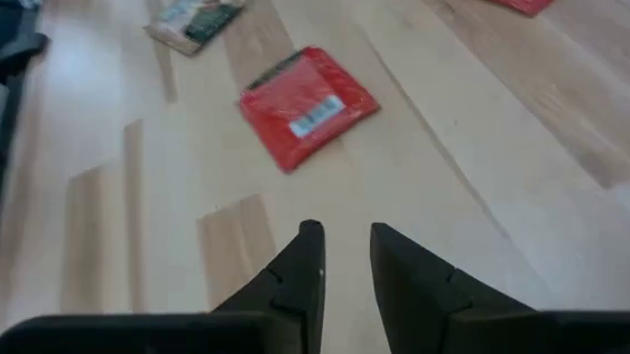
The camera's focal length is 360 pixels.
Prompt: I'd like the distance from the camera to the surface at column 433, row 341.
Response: About 6.4 cm.

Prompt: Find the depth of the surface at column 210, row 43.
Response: About 27.6 cm.

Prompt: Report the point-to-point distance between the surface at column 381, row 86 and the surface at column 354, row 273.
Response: About 10.8 cm.

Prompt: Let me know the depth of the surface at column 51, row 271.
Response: About 20.8 cm.

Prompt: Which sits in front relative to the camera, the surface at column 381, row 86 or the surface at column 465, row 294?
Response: The surface at column 465, row 294.

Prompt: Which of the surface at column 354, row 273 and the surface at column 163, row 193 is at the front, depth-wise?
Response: The surface at column 354, row 273.

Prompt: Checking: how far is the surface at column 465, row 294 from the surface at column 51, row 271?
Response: About 23.2 cm.

